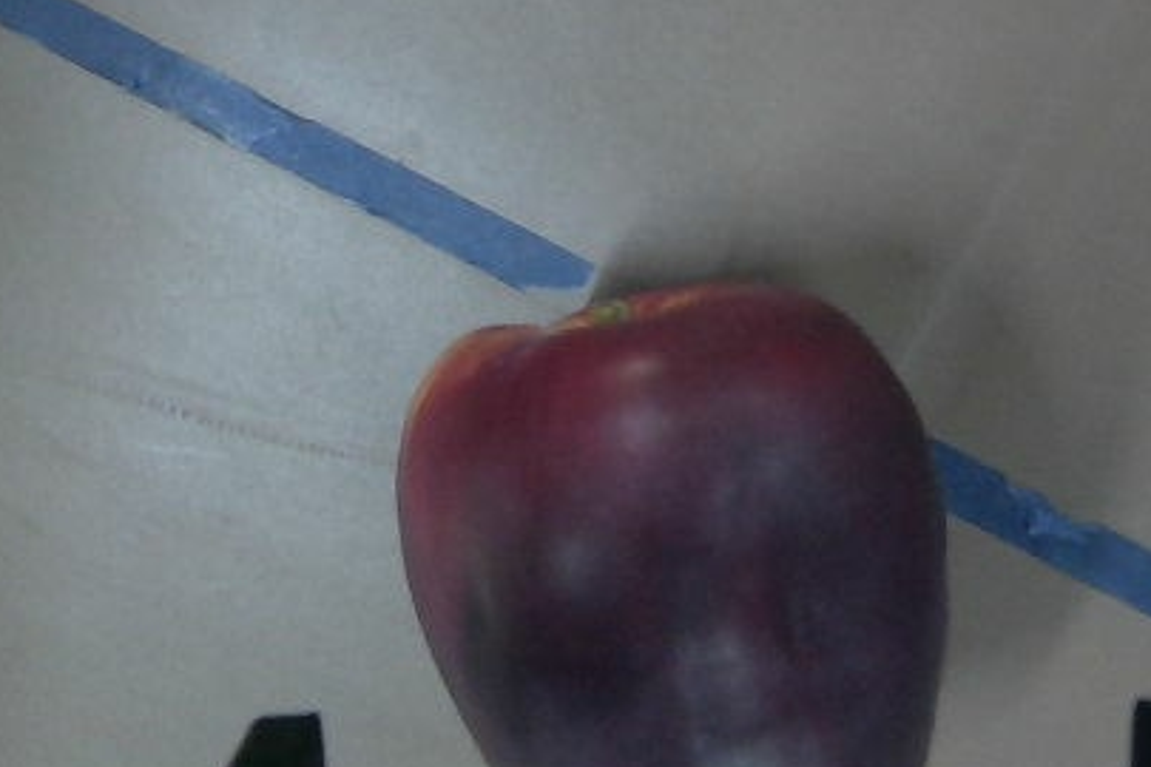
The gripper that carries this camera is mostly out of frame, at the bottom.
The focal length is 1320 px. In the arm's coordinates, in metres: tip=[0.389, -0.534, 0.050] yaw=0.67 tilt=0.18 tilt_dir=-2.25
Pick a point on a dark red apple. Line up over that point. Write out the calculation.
Dark red apple: pixel (677, 524)
Where the gripper would land: (721, 740)
Error right in the picture ≈ -0.005 m
Error up in the picture ≈ 0.027 m
Picture right, in the arm's axes = (cos(yaw), sin(yaw)) = (cos(0.67), sin(0.67)) = (0.784, 0.621)
Picture up, in the arm's axes = (-sin(yaw), cos(yaw)) = (-0.621, 0.784)
Move = error right × picture right + error up × picture up = -0.005 × (0.784, 0.621) + 0.027 × (-0.621, 0.784) = (-0.021, 0.018) m
Target = tip + move = (0.389, -0.534) + (-0.021, 0.018) = (0.368, -0.516) m
Length of the move = √((-0.021)² + 0.018²) = 0.028 m
Already lined up (within 0.02 m)? 0.028 ≥ 0.02, so no
